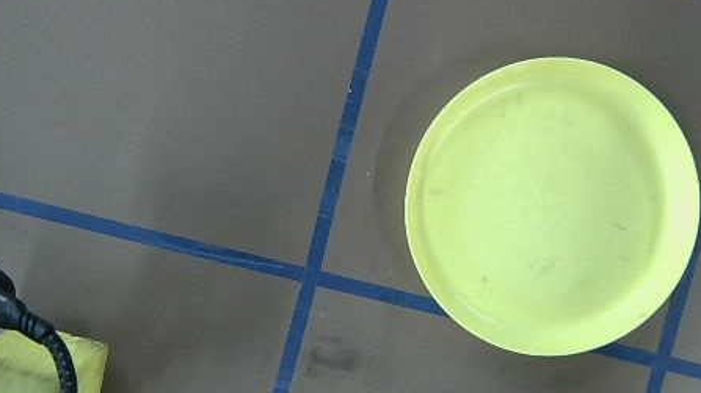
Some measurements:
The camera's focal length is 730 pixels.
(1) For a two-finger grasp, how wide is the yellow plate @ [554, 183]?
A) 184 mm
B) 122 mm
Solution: A
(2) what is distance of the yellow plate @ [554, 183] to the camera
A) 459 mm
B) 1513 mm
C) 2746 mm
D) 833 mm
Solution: A
